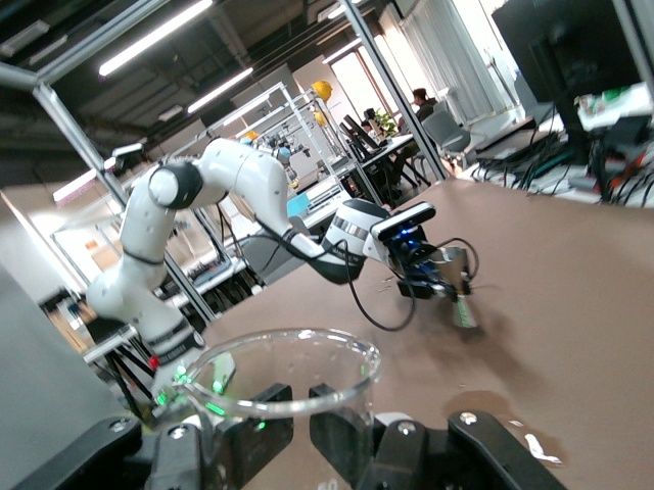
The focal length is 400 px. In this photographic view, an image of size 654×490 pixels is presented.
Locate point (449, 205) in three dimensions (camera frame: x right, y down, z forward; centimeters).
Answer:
(39.1, -13.4, 128.9)

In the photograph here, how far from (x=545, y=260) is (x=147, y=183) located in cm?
79.8

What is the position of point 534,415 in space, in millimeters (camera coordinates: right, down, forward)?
(234, 193, 445)

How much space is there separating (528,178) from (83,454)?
117.4 centimetres

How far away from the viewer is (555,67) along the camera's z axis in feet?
3.121

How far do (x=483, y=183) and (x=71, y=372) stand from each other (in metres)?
1.827

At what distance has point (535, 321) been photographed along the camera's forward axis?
1.907 ft

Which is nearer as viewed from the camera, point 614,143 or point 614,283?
point 614,283

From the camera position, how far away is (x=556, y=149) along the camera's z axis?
1.090 meters

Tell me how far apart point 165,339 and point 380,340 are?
55.8 centimetres

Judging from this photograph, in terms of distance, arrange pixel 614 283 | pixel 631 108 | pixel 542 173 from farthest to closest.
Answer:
pixel 631 108 > pixel 542 173 > pixel 614 283

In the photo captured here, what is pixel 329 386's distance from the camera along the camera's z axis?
13.9 centimetres

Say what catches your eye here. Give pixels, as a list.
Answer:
- glass cup (288,381)

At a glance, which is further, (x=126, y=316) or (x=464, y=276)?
(x=126, y=316)

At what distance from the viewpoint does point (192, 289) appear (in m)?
1.696

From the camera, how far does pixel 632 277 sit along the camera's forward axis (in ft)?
1.809

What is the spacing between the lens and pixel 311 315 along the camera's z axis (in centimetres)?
111.3

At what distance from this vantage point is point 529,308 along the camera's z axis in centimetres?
61.6
